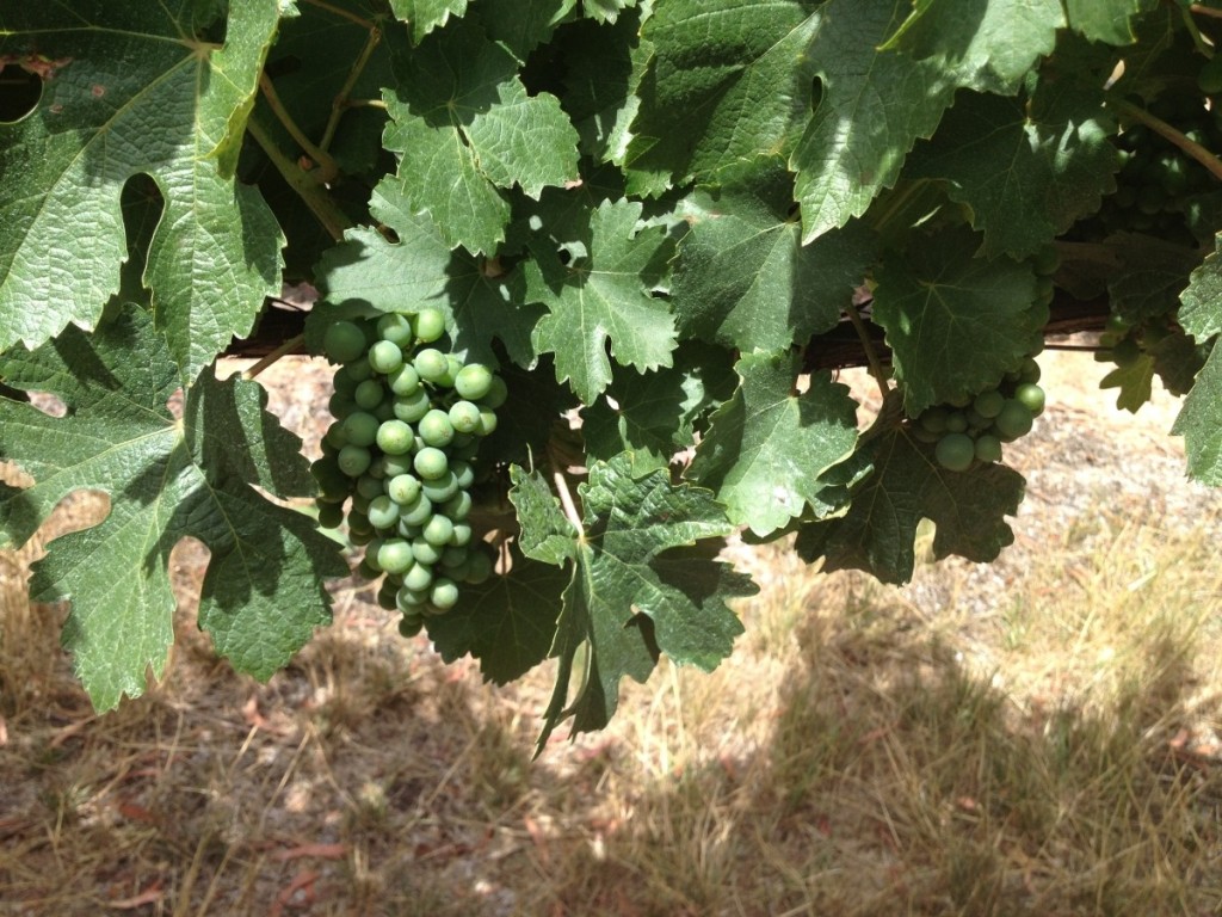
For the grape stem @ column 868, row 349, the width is 0.4 cm.
